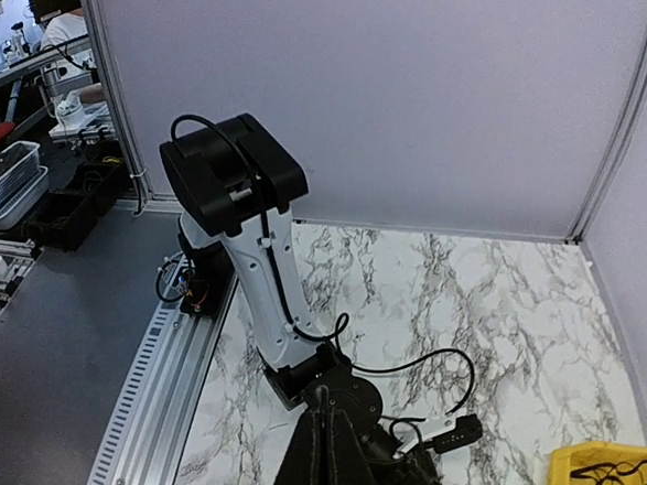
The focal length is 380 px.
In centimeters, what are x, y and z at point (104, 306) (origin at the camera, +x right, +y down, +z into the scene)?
(-40.0, 11.9, 61.0)

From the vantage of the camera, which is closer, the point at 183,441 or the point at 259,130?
the point at 259,130

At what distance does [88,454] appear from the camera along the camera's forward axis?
41.7 centimetres

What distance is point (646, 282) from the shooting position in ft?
1.667

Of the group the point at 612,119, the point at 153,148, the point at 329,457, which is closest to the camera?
the point at 329,457

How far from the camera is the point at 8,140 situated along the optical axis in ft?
7.133

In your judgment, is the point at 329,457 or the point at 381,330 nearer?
the point at 329,457

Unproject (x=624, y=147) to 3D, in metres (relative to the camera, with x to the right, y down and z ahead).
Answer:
(0.605, -0.188, 0.581)

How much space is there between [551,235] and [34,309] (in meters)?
1.135

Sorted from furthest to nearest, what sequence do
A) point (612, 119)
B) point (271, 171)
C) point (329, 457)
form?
point (612, 119) → point (271, 171) → point (329, 457)

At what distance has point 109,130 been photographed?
3.690ft

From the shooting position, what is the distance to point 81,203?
696mm

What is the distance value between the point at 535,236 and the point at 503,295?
267 mm

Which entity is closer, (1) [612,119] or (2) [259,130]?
(2) [259,130]

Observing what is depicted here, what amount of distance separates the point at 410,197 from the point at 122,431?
26.55 inches

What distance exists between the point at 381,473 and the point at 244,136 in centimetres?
35.4

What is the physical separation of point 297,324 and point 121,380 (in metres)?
0.351

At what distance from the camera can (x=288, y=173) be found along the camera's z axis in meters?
0.298

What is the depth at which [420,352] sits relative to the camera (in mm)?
554

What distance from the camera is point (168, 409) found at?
0.484 m

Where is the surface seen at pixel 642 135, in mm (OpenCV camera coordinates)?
(606, -200, 525)

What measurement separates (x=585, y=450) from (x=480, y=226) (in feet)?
1.760

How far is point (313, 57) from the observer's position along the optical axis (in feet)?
1.934
